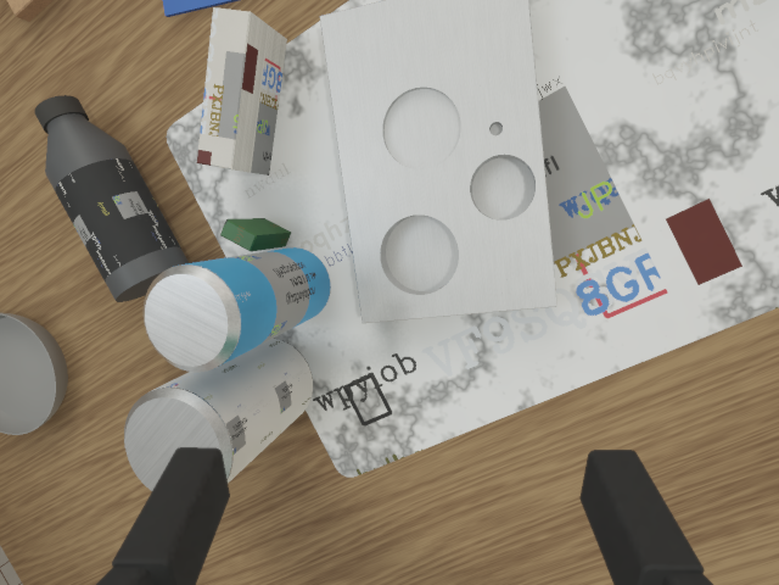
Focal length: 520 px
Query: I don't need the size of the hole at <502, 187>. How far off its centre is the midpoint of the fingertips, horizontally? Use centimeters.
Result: 7.1 centimetres
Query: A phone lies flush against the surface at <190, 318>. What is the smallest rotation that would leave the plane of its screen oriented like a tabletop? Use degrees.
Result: 0 deg
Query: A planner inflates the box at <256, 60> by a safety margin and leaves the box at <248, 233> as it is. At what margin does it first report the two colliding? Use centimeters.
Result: 3.0 centimetres
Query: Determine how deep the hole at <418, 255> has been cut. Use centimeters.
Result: 1.6 centimetres
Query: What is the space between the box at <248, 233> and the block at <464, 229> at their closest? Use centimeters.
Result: 5.1 centimetres
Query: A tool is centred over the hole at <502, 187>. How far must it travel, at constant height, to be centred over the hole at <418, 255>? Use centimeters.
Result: 6.5 centimetres
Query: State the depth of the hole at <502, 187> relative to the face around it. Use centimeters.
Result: 1.6 centimetres
